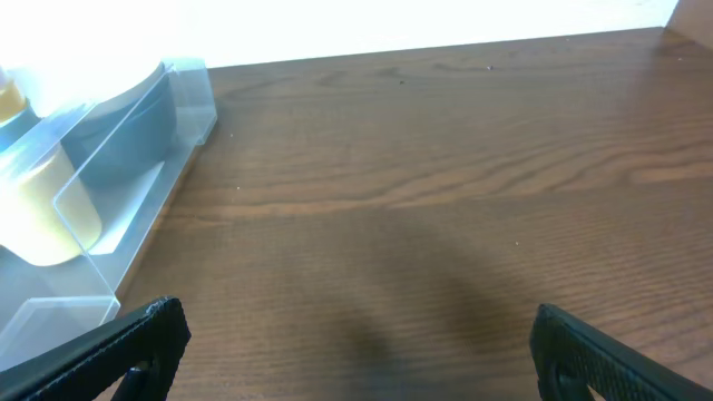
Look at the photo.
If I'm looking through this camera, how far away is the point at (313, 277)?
273mm
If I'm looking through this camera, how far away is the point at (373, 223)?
309mm
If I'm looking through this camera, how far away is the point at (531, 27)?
569mm
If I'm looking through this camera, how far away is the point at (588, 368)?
72mm
